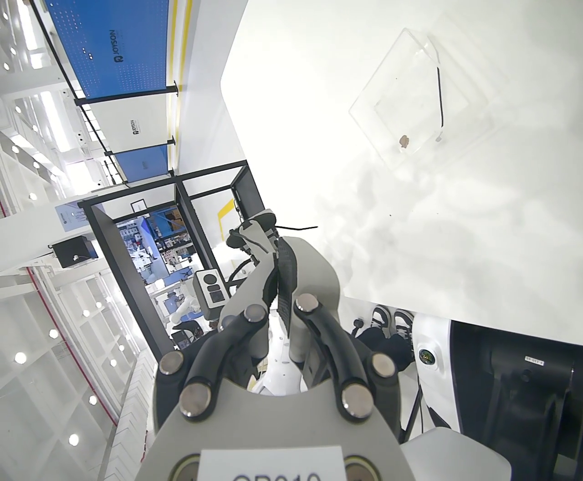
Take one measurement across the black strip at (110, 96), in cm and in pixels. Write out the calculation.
True size ≈ 124.0 cm
Edges: (74, 102), (177, 88)
Size in pixels = √((177 − 74)² + (102 − 88)²) = 104 px
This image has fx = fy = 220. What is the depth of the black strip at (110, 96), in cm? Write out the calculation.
Distance = focal length × true size / size in pixels = 220 × 124.0 / 104 = 262.3 cm
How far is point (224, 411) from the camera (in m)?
0.06
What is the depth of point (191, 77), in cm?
243.0
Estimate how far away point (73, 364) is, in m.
3.43
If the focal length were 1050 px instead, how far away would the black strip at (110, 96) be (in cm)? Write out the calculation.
Distance = focal length × true size / size in pixels = 1050 × 124.0 / 104 = 1251.9 cm
